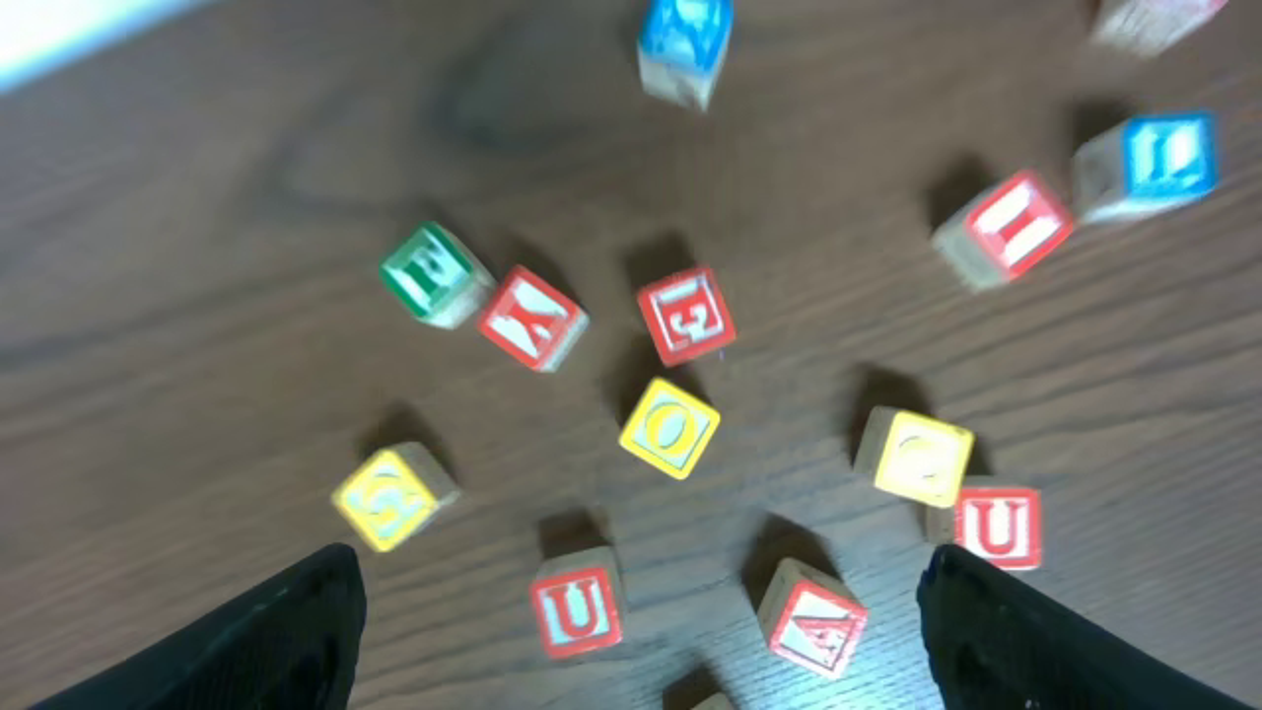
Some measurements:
Input: To tow the cube at x=1014, y=223 over to the yellow block at x=383, y=499, which way should the robot drag it, right or left?
Output: left
Input: Seen from the camera, which direction should I sweep my arm to get from the yellow block at x=383, y=499 over to the cube at x=1014, y=223: left or right?
Output: right
Input: In a coordinate system for this image where y increases upward, would the yellow block at x=383, y=499 get a higher y value than the cube at x=1014, y=223?
Output: no
